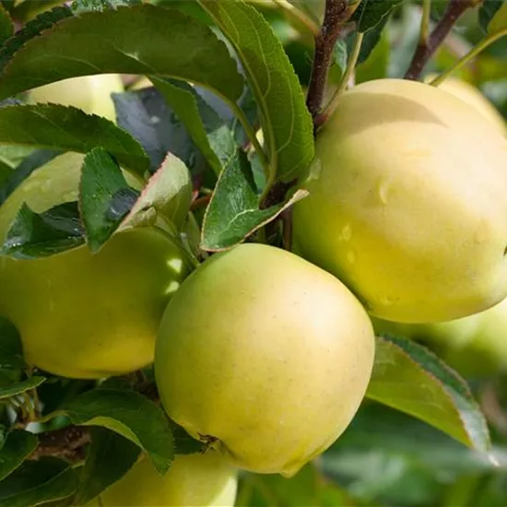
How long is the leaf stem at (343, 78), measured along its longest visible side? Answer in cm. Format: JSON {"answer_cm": 3.3}
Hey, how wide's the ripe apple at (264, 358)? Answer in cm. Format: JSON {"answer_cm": 7.0}
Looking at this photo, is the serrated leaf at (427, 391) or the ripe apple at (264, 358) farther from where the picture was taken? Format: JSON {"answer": "serrated leaf"}
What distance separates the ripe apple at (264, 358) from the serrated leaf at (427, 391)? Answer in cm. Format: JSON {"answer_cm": 11.6}
